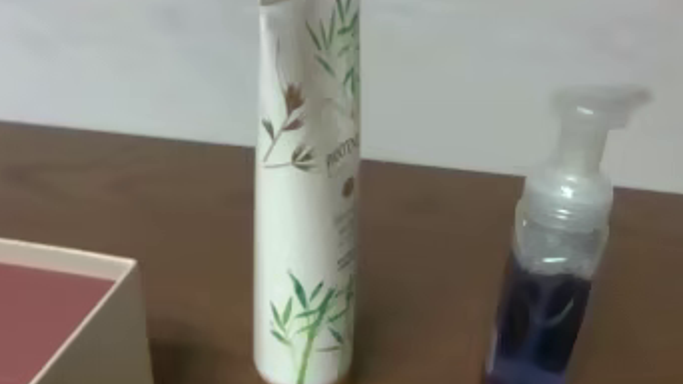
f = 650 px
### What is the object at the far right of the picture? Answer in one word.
Bottle

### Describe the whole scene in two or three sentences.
A tall white container decorated with green bamboo and brown plant designs stands on a dark brown wooden surface. To its right is a clear pump dispenser with dark blue liquid inside, and at the lower left is part of a cream-edged box with a dull red area. A pale wall fills the background.

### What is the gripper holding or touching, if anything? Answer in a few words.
Nothing that can be seen.

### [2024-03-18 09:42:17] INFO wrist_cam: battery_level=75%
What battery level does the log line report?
The log line reports a battery level of 75%.

### Which is further off, the blue pump bottle located at column 548, row 271 or point column 634, row 117? Use a full sentence.
Between the blue pump bottle located at column 548, row 271 and point column 634, row 117, the more distant from the lens is point column 634, row 117.

### Point column 56, row 55: less than 100 cm from camera? Write 1 for yes and 0 for no.
1

